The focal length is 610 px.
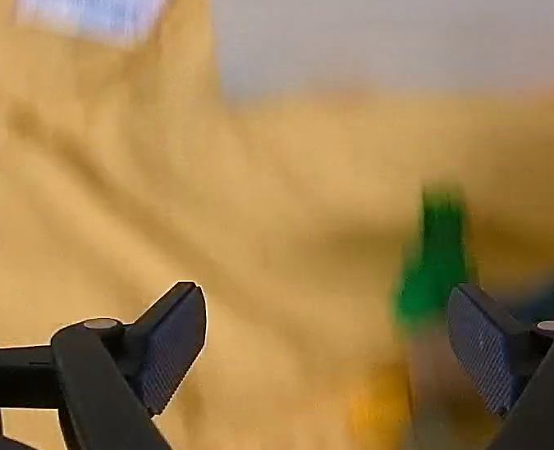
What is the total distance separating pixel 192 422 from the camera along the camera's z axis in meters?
0.24

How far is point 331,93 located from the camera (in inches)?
14.86

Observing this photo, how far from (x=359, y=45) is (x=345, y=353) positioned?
0.18 metres

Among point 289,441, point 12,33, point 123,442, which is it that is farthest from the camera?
point 12,33

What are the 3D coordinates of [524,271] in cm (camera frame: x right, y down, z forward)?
(12.3, 2.5, 28.8)

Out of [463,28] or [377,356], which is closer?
[377,356]

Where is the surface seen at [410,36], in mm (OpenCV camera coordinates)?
(78, -110, 339)

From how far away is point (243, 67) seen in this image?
36.3cm

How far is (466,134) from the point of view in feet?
1.18

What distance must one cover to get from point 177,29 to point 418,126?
0.640ft

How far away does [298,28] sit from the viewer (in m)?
0.34

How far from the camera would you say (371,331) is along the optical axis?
0.27 metres

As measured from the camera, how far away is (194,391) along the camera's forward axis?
0.820 ft

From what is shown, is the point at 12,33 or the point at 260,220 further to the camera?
the point at 12,33

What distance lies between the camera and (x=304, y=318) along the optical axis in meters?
0.28

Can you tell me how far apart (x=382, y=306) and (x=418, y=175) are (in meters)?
0.09

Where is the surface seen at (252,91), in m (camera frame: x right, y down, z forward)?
(-0.016, -0.084, 0.378)

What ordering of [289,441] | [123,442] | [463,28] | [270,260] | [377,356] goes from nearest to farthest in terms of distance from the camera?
[123,442], [289,441], [377,356], [270,260], [463,28]

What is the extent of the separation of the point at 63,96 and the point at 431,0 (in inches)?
9.19

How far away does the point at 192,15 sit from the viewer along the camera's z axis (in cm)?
44.2

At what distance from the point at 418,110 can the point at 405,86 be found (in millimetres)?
17

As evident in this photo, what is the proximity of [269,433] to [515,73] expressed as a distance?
0.27 metres

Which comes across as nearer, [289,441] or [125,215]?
[289,441]
